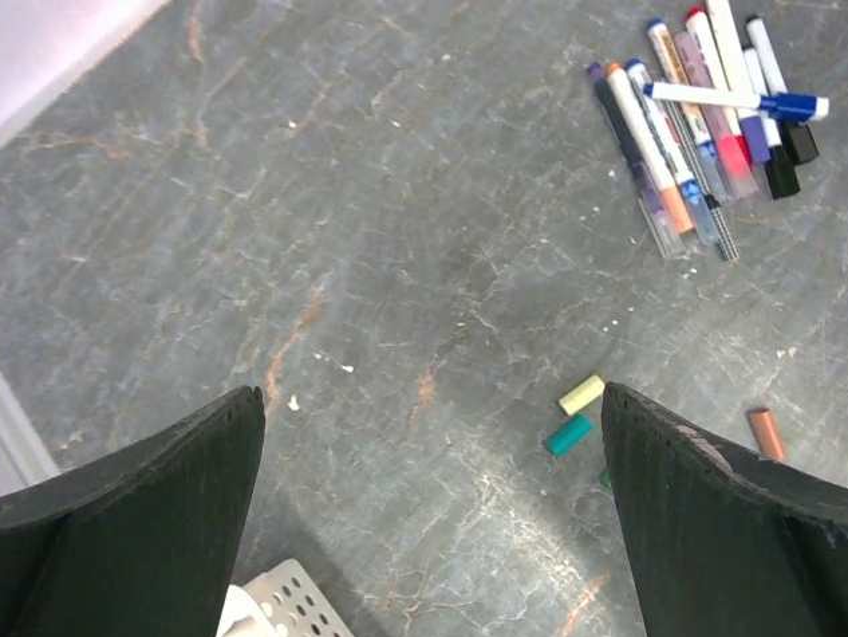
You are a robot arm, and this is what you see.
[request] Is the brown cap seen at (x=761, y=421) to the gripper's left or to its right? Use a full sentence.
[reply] With respect to the fingers, the brown cap seen at (x=761, y=421) is located on the right.
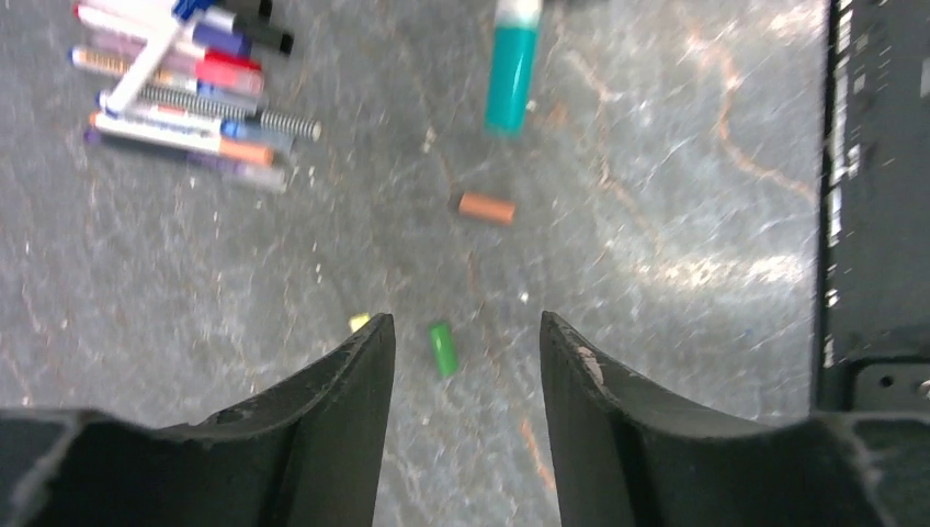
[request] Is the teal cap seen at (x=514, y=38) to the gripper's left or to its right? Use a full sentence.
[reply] With respect to the fingers, the teal cap seen at (x=514, y=38) is located on the right.
